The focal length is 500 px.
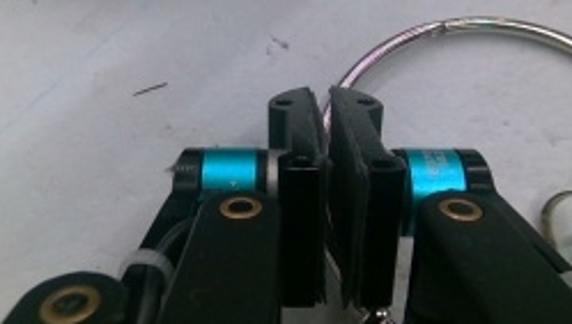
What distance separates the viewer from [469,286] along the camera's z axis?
2.26 inches

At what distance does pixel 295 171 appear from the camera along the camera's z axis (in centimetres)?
7.5

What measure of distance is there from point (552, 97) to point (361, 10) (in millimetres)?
52

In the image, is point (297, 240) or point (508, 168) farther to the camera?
point (508, 168)

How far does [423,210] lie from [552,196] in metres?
0.058

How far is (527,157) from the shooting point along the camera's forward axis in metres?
0.116

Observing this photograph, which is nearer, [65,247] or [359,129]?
[359,129]

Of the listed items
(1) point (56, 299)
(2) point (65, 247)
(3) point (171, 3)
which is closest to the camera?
(1) point (56, 299)

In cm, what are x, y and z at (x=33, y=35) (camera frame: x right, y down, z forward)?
(-6.5, -3.3, 12.5)

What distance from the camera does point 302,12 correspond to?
0.424 feet

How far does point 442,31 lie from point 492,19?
0.55 inches

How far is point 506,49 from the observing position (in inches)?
4.98

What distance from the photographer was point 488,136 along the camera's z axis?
0.118 meters

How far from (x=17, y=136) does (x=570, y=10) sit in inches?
5.68

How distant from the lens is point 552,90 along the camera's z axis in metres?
0.122

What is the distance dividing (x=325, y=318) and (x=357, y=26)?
7.2 centimetres

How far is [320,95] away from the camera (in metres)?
0.121

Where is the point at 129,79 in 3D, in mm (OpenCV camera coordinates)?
(-39, -20, 121)

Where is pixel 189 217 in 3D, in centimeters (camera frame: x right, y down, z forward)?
(-1.5, 0.9, 7.9)

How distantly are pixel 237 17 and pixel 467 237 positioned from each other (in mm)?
87

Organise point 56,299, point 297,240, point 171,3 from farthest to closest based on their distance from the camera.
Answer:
point 171,3 > point 297,240 > point 56,299

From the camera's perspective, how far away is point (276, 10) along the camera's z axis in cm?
12.9

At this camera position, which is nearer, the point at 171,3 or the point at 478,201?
the point at 478,201
